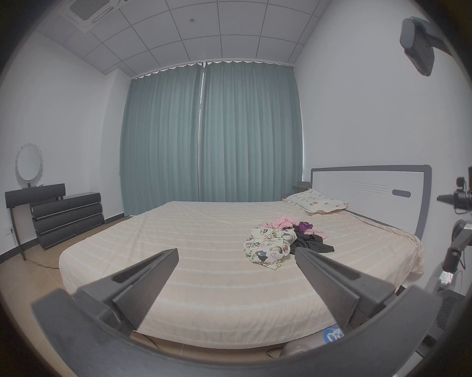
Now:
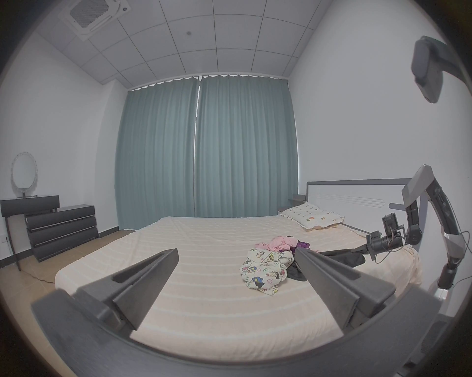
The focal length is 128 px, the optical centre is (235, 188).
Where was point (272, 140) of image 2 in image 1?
[276, 126]
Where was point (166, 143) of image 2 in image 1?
[170, 129]
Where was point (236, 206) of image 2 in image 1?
[240, 192]
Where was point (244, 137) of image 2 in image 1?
[249, 123]
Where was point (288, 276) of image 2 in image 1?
[291, 252]
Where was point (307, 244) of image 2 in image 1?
[310, 225]
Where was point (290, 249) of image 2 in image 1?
[292, 227]
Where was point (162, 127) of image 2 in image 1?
[167, 114]
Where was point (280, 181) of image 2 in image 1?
[284, 167]
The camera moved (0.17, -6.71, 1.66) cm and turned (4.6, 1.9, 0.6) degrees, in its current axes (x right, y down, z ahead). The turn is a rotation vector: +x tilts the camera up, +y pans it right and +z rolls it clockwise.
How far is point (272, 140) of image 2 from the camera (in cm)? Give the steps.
Match in image 1: (276, 126)
Lens distortion: too large to triangulate
Depth ~ 198.1 cm
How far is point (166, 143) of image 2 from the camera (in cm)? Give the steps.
Match in image 1: (170, 129)
Lens distortion: too large to triangulate
Depth ~ 191.1 cm
